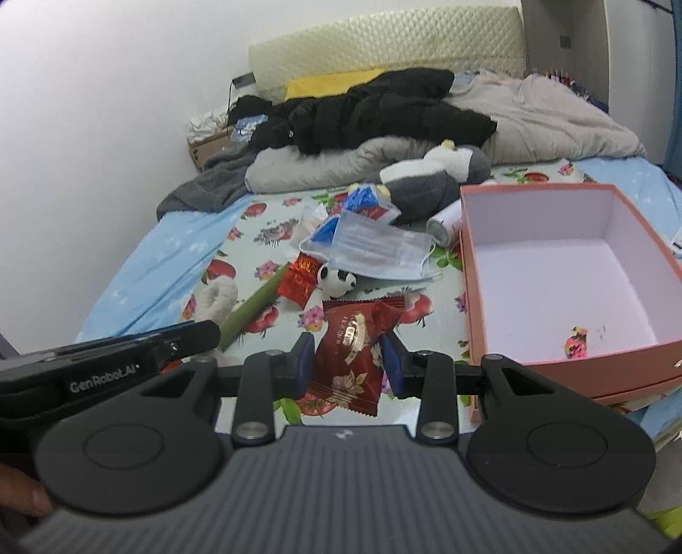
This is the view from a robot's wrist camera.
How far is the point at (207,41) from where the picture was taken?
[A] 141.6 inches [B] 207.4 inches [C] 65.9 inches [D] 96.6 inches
C
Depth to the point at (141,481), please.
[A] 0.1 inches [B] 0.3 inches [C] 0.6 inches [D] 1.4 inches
D
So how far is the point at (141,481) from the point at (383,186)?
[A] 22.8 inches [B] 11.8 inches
A
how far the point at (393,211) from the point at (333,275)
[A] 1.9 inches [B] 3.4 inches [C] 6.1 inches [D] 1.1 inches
C
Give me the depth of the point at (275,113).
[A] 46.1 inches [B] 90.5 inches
A
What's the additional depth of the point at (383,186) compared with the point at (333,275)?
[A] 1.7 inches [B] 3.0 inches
B
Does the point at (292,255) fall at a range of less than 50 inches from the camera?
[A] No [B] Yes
B
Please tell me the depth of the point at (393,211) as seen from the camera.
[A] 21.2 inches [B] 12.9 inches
A
